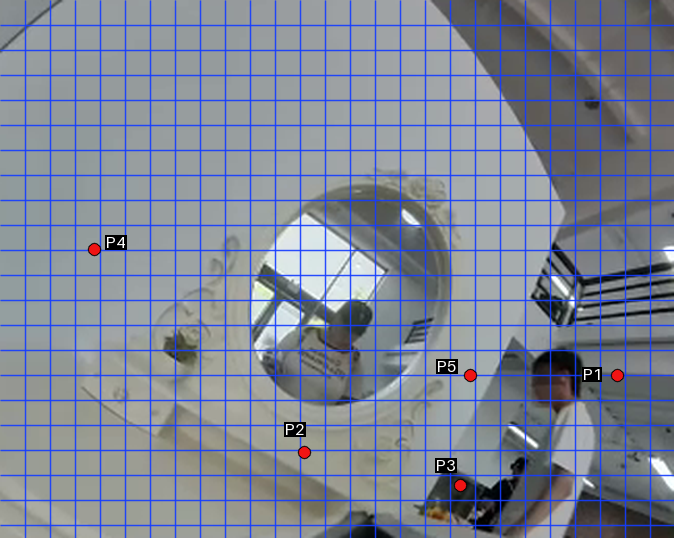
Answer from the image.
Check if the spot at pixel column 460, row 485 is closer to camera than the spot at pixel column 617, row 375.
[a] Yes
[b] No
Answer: [b] No
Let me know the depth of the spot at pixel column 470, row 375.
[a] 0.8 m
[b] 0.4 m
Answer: [a] 0.8 m
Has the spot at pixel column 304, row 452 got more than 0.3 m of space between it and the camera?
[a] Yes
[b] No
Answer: [a] Yes
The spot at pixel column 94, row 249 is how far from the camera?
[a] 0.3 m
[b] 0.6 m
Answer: [b] 0.6 m
